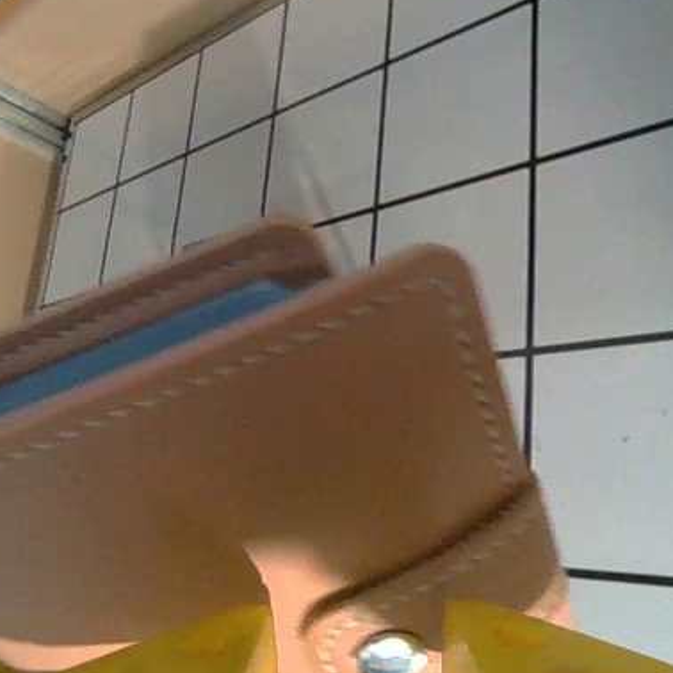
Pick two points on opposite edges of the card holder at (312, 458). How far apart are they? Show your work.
Real size ≈ 7.5 cm
Edge pixels: (1, 654), (515, 440)
Size in pixels = √((515 − 1)² + (654 − 440)²) = 557 px
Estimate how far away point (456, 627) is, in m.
0.082
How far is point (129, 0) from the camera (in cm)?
59.6
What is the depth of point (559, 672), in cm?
7.0
